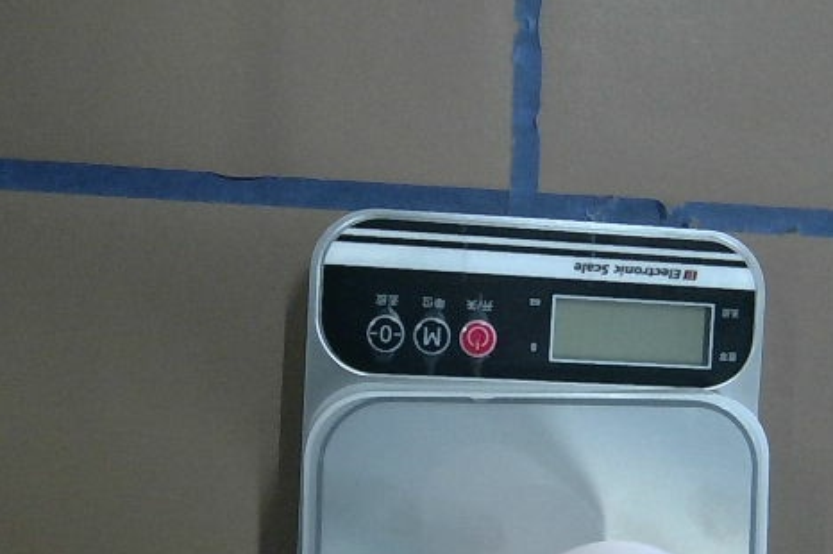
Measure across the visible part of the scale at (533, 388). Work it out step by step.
Physical size ~ 14.3 cm
Opposite edges: (302, 496), (766, 515)
Size in the image = sqrt((766 - 302)**2 + (515 - 496)**2) = 464 px
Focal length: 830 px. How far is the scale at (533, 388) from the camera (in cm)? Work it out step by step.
Depth = focal length * physical size / size in the image = 830 * 14.3 / 464 = 25.6 cm
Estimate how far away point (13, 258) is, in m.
0.263
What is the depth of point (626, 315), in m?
0.269
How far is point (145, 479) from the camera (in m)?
0.271
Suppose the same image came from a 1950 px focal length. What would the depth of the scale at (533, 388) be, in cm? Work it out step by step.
Depth = focal length * physical size / size in the image = 1950 * 14.3 / 464 = 60.1 cm
